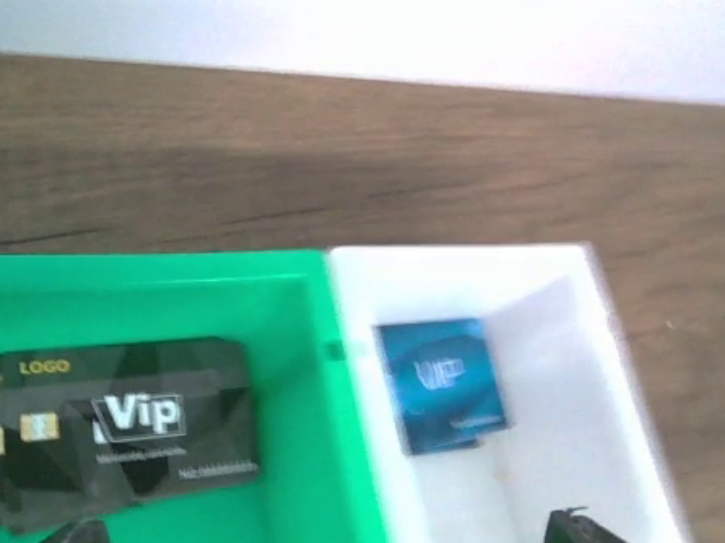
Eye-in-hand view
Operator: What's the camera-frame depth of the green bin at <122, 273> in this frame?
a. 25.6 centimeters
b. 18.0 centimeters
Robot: b
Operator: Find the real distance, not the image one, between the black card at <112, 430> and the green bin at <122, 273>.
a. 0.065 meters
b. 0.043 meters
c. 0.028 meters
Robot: a
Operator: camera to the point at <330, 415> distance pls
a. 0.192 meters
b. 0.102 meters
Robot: a
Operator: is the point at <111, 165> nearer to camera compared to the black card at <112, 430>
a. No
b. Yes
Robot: a
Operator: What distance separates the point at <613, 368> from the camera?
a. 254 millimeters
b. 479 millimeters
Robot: a
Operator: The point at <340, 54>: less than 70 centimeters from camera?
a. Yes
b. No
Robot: a
